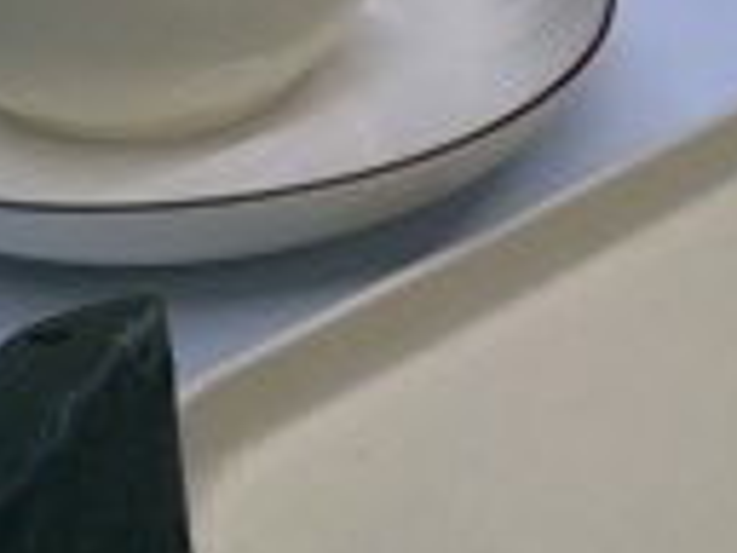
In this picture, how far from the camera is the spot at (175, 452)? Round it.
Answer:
4 in.
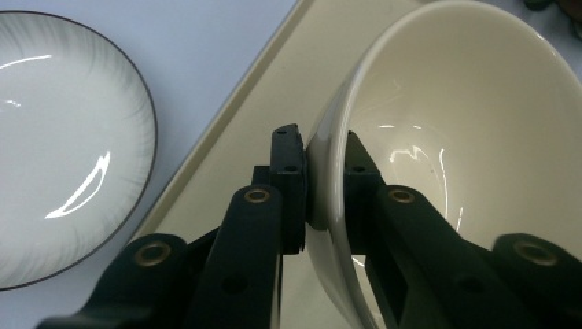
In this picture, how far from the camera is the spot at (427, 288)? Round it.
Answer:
2 in.
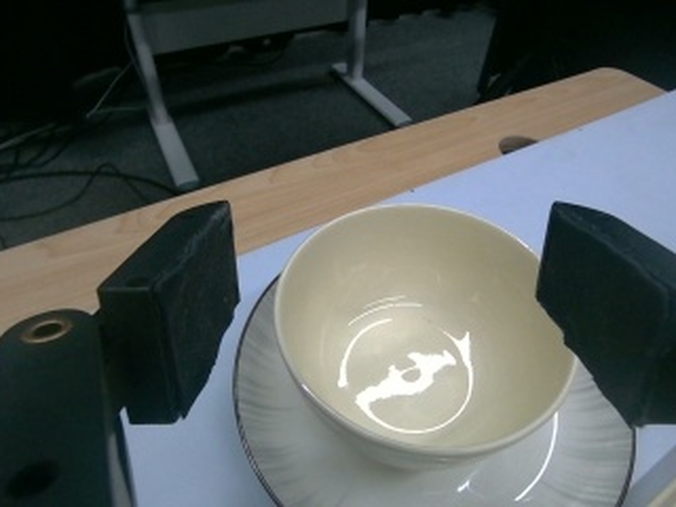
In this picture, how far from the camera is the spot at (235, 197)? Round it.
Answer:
14 in.
